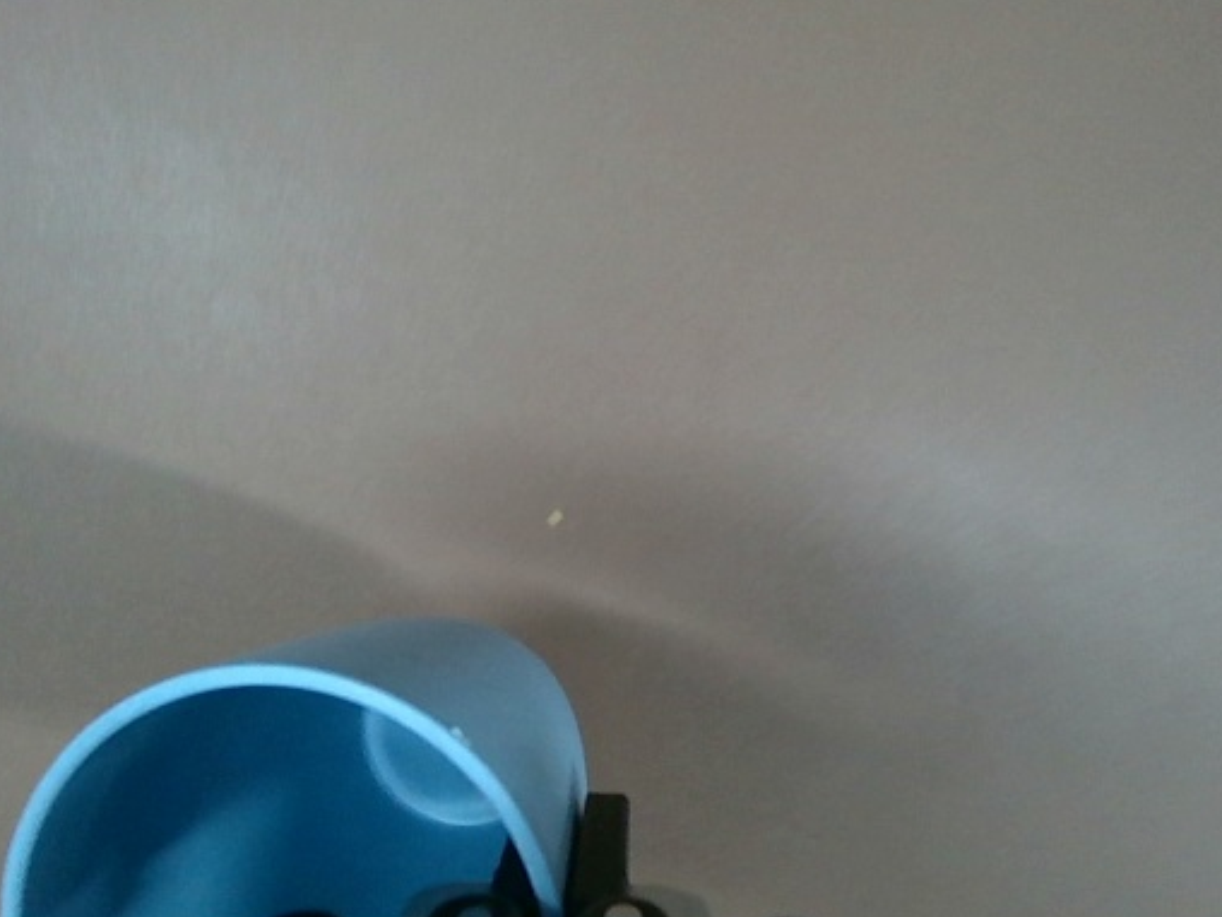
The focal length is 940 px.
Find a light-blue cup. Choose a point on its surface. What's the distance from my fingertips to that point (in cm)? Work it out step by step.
Where the fingertips would meet: at (572, 885), depth ~ 16.4 cm
Light-blue cup: at (347, 773), depth ~ 21.1 cm
Ahead = object depth - fingertip depth = 21.1 - 16.4 = 4.7 cm
Right of the fingertips ~ -5.4 cm
Down from the fingertips ~ -0.8 cm
Distance = sqrt(ahead**2 + right**2 + down**2) = sqrt(4.7**2 + (-5.4)**2 + (-0.8)**2) = 7.2 cm
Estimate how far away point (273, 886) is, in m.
0.176
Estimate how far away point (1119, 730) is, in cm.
30.0
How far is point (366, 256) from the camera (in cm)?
24.7
